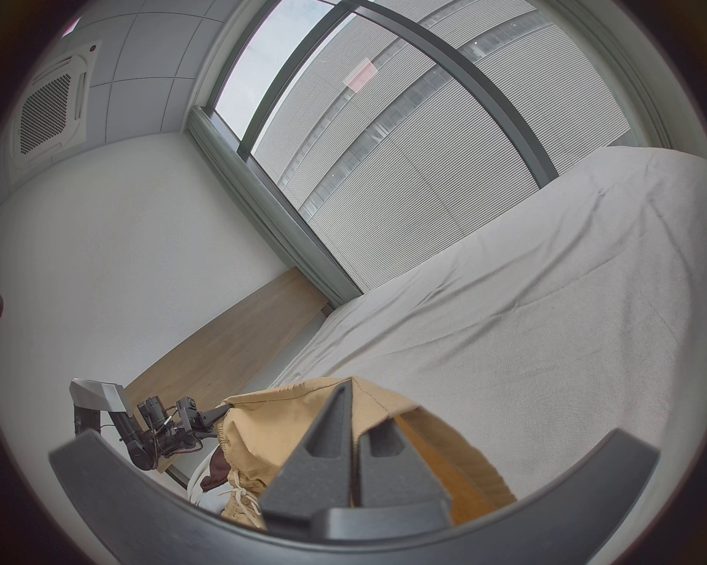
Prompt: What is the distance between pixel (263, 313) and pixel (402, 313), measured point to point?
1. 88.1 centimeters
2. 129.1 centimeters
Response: 1

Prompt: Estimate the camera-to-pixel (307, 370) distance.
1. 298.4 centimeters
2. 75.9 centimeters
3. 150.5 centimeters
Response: 2

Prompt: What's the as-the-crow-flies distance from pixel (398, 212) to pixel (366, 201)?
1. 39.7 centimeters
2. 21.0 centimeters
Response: 2

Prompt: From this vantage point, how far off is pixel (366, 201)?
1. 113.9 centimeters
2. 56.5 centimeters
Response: 1

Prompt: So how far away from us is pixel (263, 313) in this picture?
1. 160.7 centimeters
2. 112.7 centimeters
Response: 2

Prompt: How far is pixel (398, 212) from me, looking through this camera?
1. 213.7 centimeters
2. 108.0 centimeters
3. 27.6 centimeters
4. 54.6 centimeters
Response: 2

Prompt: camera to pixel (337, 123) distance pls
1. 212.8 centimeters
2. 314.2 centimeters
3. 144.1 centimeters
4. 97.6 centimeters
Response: 4

